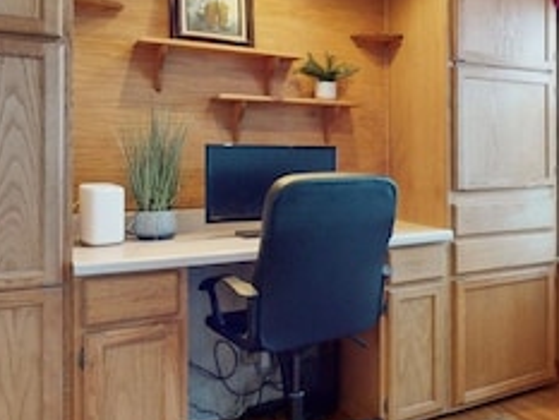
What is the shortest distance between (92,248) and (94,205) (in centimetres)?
16

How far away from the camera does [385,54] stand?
10.5 feet

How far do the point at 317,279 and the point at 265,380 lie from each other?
105 cm

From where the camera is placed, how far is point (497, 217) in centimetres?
279

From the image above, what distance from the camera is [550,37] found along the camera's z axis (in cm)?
283

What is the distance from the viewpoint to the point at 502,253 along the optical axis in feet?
9.24

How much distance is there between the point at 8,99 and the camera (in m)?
2.16

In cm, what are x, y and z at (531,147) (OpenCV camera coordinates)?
(125, -31, 284)

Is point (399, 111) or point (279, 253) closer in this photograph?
point (279, 253)

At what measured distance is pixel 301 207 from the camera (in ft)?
6.91

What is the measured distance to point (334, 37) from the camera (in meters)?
3.14

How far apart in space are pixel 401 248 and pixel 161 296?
3.12 ft

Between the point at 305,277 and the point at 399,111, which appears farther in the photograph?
the point at 399,111

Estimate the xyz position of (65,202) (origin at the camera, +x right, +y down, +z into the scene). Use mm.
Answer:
(-620, -36, 2221)

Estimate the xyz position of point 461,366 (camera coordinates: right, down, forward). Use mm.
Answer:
(847, 722, 2776)

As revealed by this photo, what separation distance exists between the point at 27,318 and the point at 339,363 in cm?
139

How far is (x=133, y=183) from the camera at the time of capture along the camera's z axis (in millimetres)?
2851

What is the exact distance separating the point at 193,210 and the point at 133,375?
855mm

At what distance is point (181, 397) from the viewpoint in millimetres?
2374

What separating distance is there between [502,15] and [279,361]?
1.91 m

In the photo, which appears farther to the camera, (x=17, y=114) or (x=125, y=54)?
(x=125, y=54)
